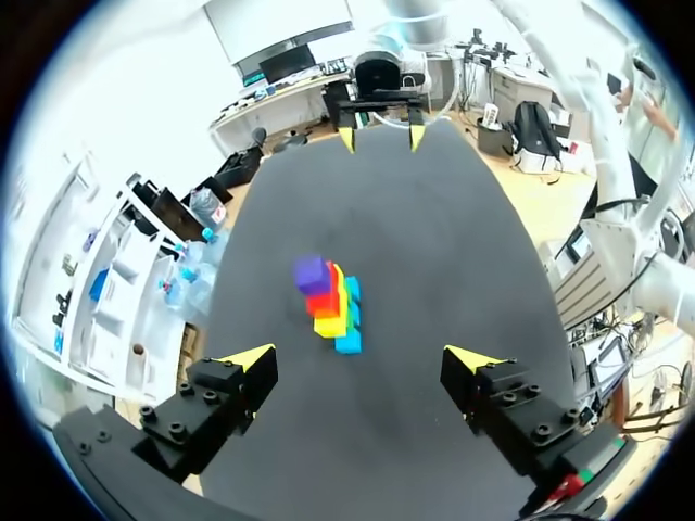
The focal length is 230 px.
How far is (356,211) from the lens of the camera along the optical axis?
0.475 meters

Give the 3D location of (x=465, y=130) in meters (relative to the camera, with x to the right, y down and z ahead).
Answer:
(1.080, -1.358, 1.825)

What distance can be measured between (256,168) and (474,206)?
2460 millimetres

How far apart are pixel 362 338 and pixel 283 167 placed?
591 mm

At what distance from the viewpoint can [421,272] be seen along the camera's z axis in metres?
0.366

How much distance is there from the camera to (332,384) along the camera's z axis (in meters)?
0.305

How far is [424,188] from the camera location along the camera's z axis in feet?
1.528

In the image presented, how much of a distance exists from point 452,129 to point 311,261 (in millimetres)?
640

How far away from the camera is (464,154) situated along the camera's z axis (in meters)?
0.502

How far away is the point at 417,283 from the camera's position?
358mm

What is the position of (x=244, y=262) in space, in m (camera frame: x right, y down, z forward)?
(-0.259, -0.008, 0.480)

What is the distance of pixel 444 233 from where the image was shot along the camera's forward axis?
1.291 feet

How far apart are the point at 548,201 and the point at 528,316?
5.126ft

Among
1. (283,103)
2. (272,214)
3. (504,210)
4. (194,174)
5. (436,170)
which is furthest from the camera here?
(283,103)

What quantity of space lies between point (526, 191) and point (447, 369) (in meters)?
1.788

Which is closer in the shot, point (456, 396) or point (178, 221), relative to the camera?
point (456, 396)

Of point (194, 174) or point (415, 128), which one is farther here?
point (194, 174)

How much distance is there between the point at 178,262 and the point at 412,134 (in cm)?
158.2

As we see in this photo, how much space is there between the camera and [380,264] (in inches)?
15.48

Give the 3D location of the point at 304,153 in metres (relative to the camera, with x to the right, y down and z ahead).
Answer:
(-0.176, -0.371, 0.678)

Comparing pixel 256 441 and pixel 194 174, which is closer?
pixel 256 441

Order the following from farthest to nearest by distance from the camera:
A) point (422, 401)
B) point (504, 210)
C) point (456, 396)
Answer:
point (504, 210) → point (422, 401) → point (456, 396)

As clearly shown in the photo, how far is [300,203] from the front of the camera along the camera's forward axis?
53.5 centimetres
